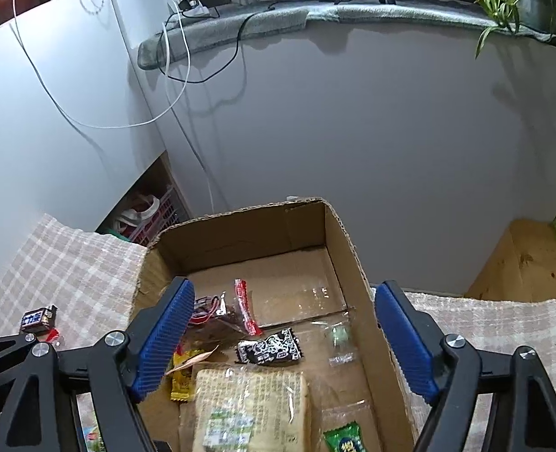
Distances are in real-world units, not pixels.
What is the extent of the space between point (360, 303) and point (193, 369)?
5.43 inches

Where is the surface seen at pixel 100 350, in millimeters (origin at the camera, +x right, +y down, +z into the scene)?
(-52, 38, 65)

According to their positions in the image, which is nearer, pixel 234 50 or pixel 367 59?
pixel 367 59

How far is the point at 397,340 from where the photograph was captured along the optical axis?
9.1cm

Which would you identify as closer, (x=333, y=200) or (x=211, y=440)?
(x=211, y=440)

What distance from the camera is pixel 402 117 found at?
0.47m

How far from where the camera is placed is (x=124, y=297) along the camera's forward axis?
27.7 cm

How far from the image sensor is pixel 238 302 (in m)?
0.23

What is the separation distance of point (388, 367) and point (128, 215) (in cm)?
82.0

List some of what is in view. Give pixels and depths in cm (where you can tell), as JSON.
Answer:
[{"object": "yellow packet", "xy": [183, 381], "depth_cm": 19.5}, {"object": "blue-and-brown candy bar", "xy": [37, 317]}, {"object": "large wrapped bread pack", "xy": [249, 431], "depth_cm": 14.2}, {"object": "open cardboard box", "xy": [345, 235], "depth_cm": 20.6}, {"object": "black-and-white packet", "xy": [274, 347], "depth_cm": 20.9}, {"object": "green sweet", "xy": [340, 338], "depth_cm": 21.2}]

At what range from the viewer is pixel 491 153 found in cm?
43.9

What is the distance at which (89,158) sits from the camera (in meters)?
0.52

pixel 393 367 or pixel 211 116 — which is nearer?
pixel 393 367

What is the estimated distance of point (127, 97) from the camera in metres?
0.57

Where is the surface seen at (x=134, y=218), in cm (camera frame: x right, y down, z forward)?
(-42.7, -1.7, 75.9)

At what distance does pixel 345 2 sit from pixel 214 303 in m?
0.53

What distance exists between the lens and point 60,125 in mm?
423

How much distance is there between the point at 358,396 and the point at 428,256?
64.8cm
